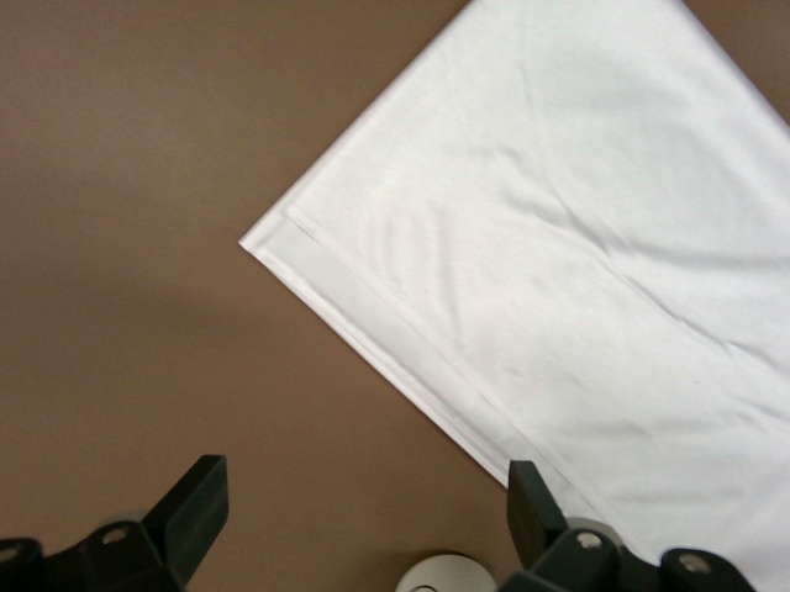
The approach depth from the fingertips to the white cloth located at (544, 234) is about 0.213 meters.
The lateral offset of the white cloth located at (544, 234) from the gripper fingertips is 0.122 meters to the right.
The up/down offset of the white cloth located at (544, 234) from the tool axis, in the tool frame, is 0.095 meters up.
